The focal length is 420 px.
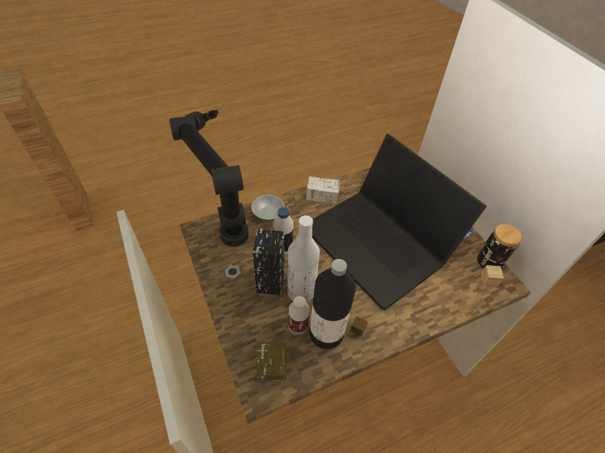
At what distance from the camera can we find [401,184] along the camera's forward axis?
1.244 meters

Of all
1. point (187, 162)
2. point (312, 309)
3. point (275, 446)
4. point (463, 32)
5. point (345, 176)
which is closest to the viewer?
point (312, 309)

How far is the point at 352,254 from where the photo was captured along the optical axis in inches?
47.86

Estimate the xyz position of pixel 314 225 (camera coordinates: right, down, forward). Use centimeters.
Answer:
(3.6, -0.3, 127.8)

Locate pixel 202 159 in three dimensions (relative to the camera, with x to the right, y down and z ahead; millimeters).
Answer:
(-260, -173, 1085)

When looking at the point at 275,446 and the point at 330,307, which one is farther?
the point at 275,446

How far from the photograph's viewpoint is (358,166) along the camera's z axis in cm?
251.6

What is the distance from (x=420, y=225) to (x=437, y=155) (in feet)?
1.154

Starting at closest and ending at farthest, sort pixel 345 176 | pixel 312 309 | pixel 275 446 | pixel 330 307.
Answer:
pixel 330 307, pixel 312 309, pixel 345 176, pixel 275 446

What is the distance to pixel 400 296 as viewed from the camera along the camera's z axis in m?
1.133

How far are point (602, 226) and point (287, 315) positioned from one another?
0.783 metres

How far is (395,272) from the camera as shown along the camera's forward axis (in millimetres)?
1179

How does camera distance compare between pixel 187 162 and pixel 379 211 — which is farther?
pixel 187 162

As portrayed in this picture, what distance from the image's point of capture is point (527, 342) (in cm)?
184.0

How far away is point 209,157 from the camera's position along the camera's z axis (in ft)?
3.506

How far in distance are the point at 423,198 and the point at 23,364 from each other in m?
1.686

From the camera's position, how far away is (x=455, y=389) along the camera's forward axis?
1697 mm

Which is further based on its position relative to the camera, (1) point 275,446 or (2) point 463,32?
(1) point 275,446

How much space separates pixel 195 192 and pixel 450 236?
1560 millimetres

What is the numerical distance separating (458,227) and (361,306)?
13.44 inches

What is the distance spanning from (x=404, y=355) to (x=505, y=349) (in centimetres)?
45.0

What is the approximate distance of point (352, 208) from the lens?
1329mm

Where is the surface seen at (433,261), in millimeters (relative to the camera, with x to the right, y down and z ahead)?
(379, 102, 1209)
